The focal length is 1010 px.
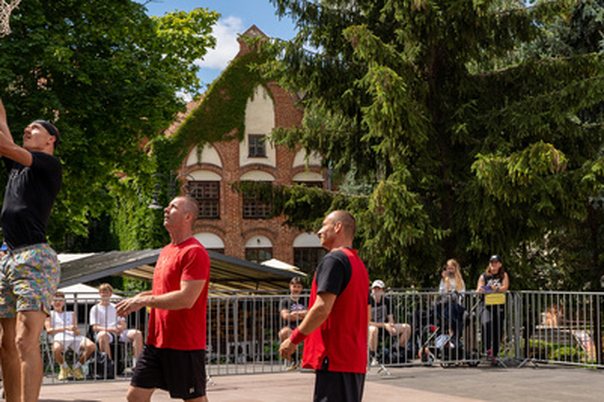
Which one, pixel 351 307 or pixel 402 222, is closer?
pixel 351 307

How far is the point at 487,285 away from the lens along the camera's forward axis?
17280 millimetres

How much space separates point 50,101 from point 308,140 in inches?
263

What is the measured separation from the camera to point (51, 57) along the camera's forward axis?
2400 cm

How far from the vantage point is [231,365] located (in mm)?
16832

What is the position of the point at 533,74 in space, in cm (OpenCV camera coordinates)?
(498, -271, 2161)

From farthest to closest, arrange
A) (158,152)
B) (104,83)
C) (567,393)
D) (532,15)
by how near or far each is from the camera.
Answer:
(158,152)
(104,83)
(532,15)
(567,393)

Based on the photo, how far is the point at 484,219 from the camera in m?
20.6

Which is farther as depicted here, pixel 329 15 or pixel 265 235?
pixel 265 235

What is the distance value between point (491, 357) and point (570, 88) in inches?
265

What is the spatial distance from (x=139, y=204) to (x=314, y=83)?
27.2 m

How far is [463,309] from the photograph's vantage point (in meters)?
17.0

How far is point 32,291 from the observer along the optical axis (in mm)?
6255

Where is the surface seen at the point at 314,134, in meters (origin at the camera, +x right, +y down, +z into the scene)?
(0.28, -1.50, 23.09)

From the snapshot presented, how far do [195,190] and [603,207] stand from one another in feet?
92.4

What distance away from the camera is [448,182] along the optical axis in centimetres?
2140

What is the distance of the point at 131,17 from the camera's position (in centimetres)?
2727

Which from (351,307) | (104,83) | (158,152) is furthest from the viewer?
(158,152)

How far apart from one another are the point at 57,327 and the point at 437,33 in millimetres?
10158

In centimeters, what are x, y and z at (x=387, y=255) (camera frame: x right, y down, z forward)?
(178, 112, 2084)

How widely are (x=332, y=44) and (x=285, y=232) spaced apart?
90.2 feet

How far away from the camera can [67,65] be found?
24238 mm
